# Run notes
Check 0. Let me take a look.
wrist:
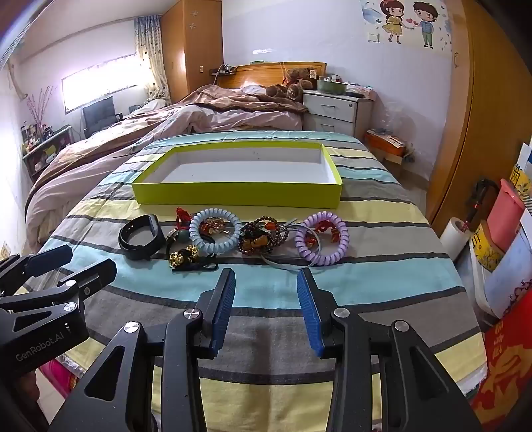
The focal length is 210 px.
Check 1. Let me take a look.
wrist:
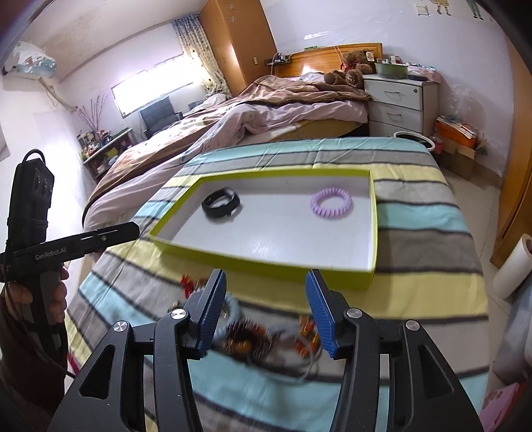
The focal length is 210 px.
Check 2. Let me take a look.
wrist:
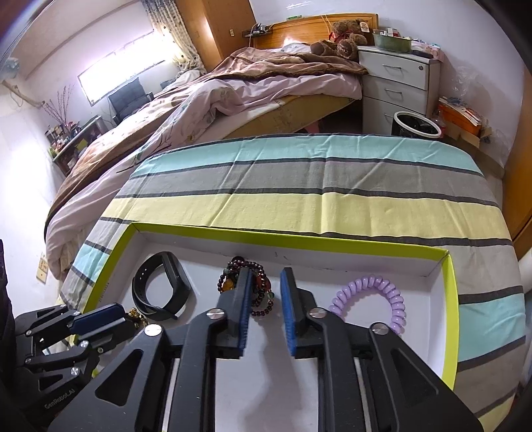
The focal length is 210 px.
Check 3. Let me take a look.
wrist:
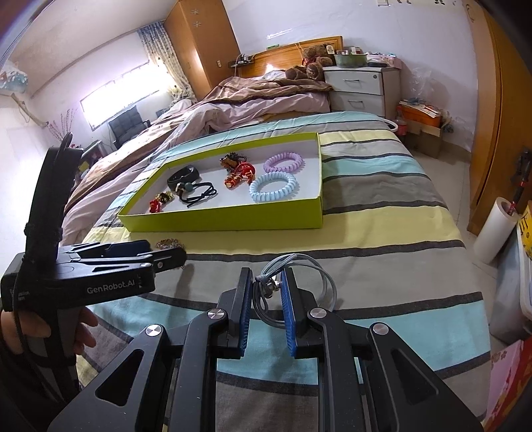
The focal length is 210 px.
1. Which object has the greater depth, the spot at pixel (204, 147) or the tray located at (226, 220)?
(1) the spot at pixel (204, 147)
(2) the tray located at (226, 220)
1
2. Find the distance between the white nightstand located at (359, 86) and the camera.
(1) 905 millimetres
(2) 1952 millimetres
1
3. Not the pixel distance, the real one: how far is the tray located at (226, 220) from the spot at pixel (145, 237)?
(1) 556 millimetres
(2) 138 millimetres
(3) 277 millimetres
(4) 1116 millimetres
2
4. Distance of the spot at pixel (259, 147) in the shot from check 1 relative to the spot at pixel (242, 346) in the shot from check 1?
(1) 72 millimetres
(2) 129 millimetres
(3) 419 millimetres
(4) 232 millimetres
3
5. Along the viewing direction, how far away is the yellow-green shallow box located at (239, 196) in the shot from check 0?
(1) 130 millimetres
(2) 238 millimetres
2
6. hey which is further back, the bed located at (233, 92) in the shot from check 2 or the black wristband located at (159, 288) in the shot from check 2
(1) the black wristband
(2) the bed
2
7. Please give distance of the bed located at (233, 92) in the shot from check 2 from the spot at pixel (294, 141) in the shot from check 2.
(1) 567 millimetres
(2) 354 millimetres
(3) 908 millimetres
1
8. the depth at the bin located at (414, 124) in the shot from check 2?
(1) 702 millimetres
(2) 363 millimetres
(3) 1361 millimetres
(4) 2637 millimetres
1
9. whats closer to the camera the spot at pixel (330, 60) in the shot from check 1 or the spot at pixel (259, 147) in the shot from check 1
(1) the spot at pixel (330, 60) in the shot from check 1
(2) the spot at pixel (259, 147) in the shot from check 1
2
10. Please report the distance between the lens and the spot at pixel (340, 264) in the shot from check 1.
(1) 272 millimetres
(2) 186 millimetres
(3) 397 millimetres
2
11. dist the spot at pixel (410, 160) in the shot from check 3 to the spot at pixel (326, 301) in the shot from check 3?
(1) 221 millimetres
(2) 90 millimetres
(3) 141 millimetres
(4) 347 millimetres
1
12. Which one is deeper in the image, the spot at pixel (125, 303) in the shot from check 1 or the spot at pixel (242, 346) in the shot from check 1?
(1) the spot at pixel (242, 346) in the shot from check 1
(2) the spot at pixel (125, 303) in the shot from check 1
2
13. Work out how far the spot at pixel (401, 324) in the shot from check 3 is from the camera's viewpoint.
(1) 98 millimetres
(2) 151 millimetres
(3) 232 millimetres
1
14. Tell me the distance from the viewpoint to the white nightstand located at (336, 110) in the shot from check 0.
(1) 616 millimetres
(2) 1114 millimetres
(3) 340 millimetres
2
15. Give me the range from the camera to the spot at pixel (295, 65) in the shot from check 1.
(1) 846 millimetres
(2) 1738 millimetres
2
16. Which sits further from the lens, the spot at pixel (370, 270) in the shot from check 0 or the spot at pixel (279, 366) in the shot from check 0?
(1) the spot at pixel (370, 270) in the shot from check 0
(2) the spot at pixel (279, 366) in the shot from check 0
1
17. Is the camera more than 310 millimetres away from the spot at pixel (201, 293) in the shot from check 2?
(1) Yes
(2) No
2
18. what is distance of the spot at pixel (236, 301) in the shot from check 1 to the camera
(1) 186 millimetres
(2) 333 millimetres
1
